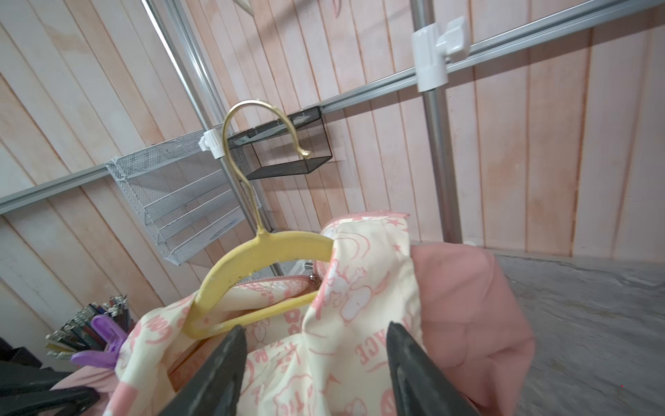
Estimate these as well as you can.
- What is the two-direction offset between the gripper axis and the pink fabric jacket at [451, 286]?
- Aligning the claw with the pink fabric jacket at [451, 286] in the gripper's frame takes 0.109 m to the right and 0.055 m down.
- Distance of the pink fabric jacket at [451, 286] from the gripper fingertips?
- The pink fabric jacket at [451, 286] is 0.147 m away.
